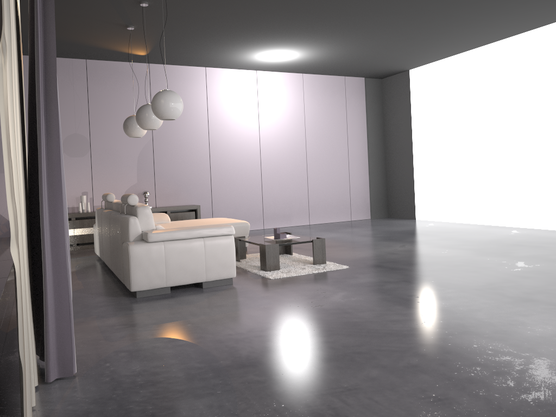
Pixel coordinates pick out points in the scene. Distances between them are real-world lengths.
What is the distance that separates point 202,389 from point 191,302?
1631 mm

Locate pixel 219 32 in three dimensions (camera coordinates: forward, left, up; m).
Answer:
(6.65, 0.82, 2.11)

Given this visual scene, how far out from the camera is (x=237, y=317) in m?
3.28

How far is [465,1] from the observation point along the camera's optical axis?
590 cm

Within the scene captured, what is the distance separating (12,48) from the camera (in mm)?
2022

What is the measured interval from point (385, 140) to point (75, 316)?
26.6ft

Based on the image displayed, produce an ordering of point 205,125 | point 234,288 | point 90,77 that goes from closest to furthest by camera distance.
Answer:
point 234,288, point 90,77, point 205,125

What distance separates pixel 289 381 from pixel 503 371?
0.98 m

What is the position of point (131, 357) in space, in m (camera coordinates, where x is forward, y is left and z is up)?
(2.61, 0.79, -0.94)

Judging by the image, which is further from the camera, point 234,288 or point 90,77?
point 90,77

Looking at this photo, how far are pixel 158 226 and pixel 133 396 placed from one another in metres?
2.41

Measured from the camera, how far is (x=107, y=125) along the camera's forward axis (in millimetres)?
7878

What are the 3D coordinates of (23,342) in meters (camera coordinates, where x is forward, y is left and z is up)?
(1.84, 0.97, -0.60)

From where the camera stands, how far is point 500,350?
246cm

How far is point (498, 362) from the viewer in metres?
2.30

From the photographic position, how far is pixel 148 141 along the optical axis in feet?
26.8

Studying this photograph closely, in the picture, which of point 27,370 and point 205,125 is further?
point 205,125

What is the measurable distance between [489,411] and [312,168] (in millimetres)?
7836

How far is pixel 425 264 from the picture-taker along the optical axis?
4.89 meters

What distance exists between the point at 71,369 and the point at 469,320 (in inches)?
90.0

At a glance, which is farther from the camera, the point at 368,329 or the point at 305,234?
the point at 305,234

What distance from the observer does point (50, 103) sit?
229 centimetres

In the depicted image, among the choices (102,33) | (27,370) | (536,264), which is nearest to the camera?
(27,370)
